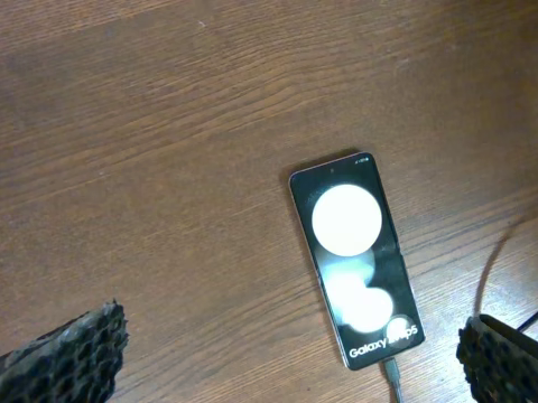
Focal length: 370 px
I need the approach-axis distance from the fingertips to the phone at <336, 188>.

Around 0.190 m

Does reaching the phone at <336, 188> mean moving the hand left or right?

Right

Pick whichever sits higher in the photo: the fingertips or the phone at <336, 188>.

The phone at <336, 188>

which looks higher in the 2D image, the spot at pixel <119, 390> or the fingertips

The fingertips

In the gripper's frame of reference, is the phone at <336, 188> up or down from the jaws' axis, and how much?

0.044 m down

